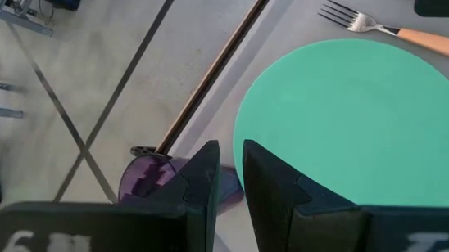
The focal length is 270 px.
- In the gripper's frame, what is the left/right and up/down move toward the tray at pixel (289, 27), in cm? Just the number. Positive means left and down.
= [-11.2, -3.4]
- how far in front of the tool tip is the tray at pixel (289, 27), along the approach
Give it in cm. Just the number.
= 30.0
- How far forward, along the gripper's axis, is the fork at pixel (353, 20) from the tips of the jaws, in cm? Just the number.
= 25.5
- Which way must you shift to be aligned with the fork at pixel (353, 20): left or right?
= right
